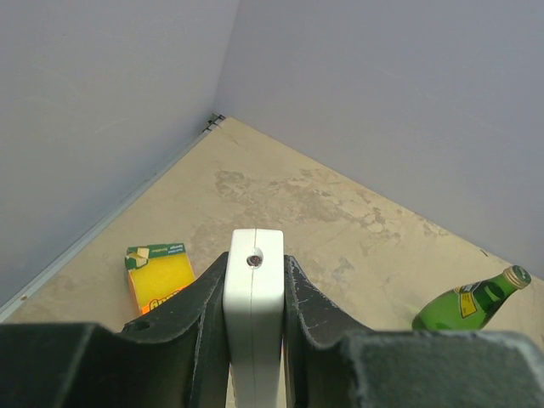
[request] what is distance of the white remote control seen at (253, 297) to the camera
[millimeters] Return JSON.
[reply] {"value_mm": 103}
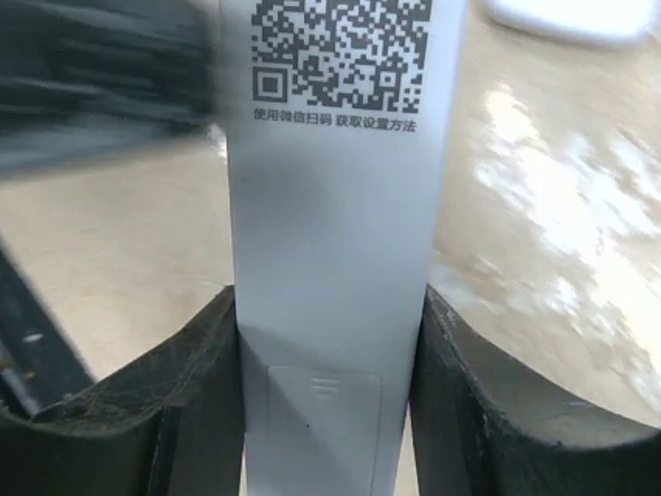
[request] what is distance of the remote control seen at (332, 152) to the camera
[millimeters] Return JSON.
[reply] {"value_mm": 94}
